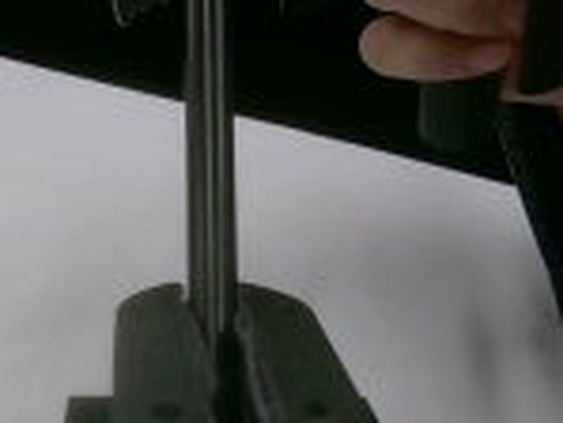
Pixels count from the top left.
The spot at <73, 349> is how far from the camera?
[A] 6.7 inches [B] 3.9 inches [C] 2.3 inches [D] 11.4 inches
D

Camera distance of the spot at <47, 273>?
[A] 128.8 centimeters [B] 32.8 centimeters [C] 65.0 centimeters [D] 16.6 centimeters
B

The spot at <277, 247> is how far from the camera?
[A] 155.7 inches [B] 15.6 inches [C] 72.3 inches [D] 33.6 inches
B

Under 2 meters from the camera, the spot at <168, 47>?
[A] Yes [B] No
A

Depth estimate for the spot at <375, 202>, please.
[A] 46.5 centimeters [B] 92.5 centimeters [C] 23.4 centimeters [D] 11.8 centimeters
A

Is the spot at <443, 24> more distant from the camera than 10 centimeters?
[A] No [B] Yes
B

